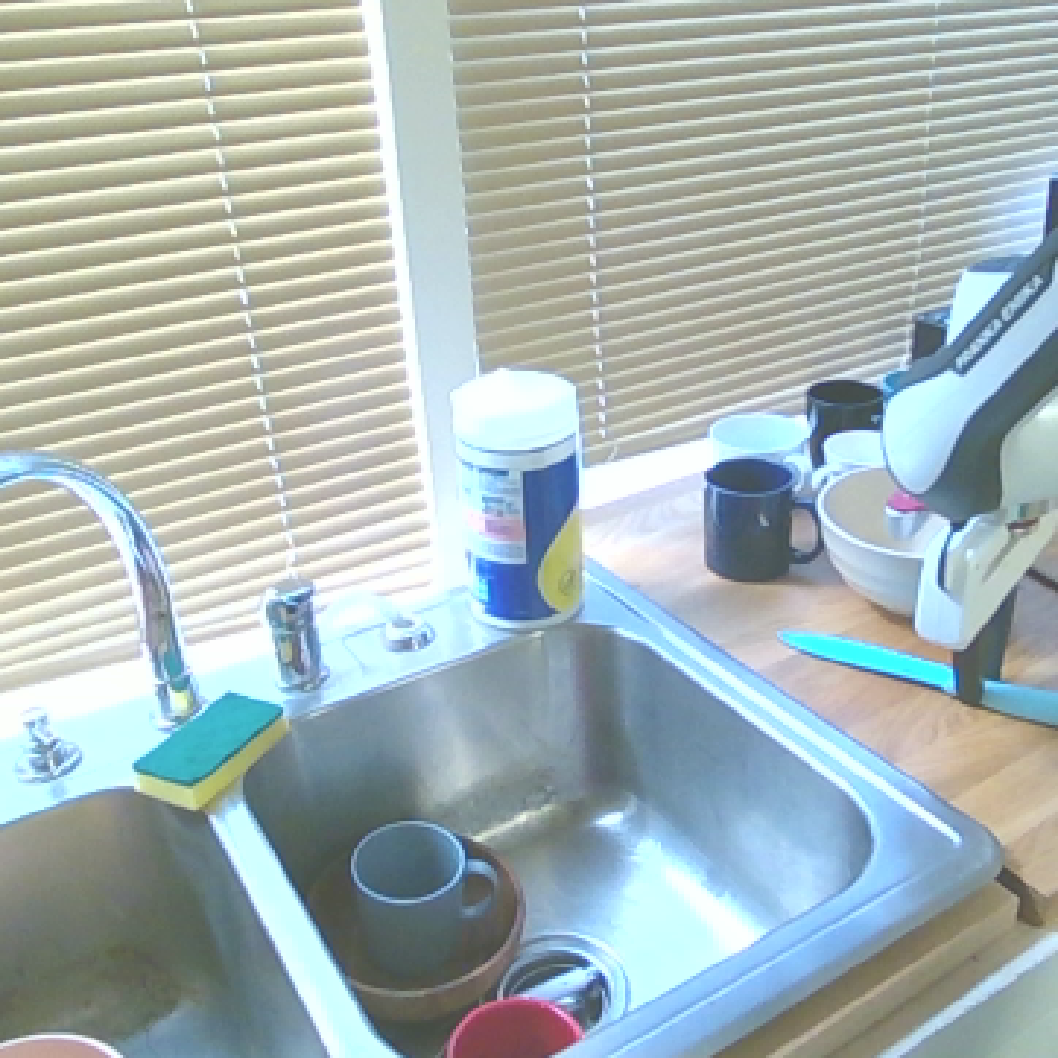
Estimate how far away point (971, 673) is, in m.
0.871
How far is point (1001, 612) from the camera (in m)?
0.898
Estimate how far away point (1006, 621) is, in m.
0.898
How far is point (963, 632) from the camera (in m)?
0.791
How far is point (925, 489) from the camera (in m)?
0.684
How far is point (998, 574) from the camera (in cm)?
82.8
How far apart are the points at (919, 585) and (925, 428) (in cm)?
16.7
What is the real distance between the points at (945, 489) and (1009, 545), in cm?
20.6
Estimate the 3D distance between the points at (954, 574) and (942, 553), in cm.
2.0
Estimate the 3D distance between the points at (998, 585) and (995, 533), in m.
0.052
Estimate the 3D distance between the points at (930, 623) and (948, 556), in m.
0.052
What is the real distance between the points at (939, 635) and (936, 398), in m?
0.210
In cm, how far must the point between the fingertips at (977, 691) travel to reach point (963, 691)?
3.6
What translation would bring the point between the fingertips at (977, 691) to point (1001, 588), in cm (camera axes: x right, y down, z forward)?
-1.0, -8.9, -7.4
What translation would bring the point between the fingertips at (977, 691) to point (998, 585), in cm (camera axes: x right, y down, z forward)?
-1.5, -9.2, -8.1
